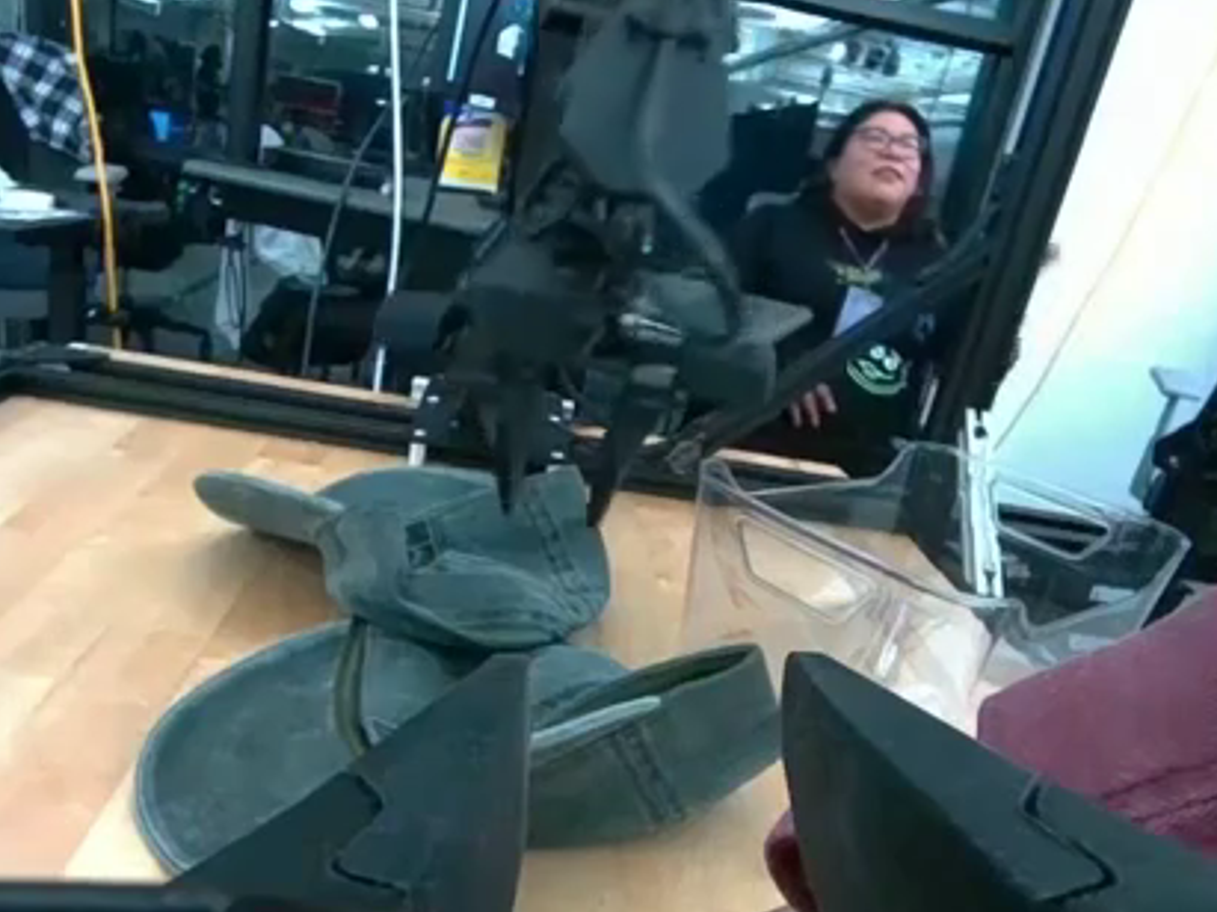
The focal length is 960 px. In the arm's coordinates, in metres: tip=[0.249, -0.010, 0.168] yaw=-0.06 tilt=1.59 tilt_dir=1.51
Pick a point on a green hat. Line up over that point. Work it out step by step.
Green hat: pixel (478, 531)
Going straight down, the gripper lands: below the image
Offset right in the image: about -0.024 m
Offset up in the image: about 0.352 m
Image right, in the arm's axes = (cos(yaw), sin(yaw)) = (cos(-0.06), sin(-0.06)) = (0.998, -0.060)
Image up, in the arm's axes = (-sin(yaw), cos(yaw)) = (0.060, 0.998)
Move = offset right * image right + offset up * image up = -0.024 * (0.998, -0.060) + 0.352 * (0.060, 0.998) = (-0.003, 0.353) m
New position = tip + move = (0.249, -0.010) + (-0.003, 0.353) = (0.246, 0.343) m
Distance to move = sqrt((-0.003)^2 + 0.353^2) = 0.353 m
Lined up before the move (within 0.02 m)? 0.353 >= 0.02, so no
